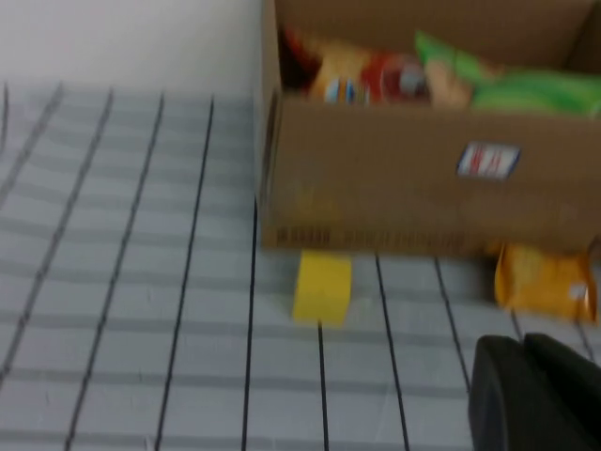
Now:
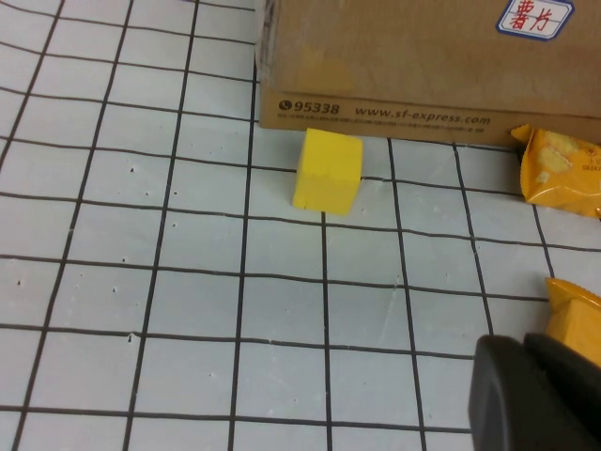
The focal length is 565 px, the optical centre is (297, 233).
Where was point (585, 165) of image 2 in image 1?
[553, 274]
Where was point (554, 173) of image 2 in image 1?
[526, 281]
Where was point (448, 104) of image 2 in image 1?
[423, 225]
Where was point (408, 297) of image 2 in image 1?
[400, 398]
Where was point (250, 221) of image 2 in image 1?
[254, 332]
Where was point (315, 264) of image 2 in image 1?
[313, 370]
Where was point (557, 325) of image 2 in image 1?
hidden
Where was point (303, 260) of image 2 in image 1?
[303, 367]
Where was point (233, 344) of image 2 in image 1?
[239, 446]
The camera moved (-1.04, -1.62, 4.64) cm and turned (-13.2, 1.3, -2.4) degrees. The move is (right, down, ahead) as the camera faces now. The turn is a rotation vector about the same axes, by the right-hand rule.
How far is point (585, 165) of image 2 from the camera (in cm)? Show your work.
In image 1: (553, 274)
Lens distortion: small
Corrected for the turn = (553, 274) rotated by (13.2, -1.3, 2.4) degrees = (540, 154)
Disparity in x = 540 − 585 = -45 px
Pixels from centre = 540 − 297 = 243 px
Depth = (focal length × move right − pixels from centre × move ahead) / disparity = (565 × (-1.04) − 243 × 4.64) / (-45) = (-587.6 − 1127.52) / (-45) = -1715.12 / (-45) = 38.1 cm
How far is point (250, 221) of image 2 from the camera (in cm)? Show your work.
In image 1: (254, 332)
Lens distortion: small
Corrected for the turn = (254, 332) rotated by (13.2, -1.3, 2.4) degrees = (240, 199)
Disparity in y = 199 − 221 = -22 px
Pixels from centre = 199 − 233 = -34 px
Depth = (focal length × move down − pixels from centre × move ahead) / disparity = (565 × (-1.62) − (-34) × 4.64) / (-22) = (-915.3 − (-157.76)) / (-22) = -757.54 / (-22) = 34.4 cm
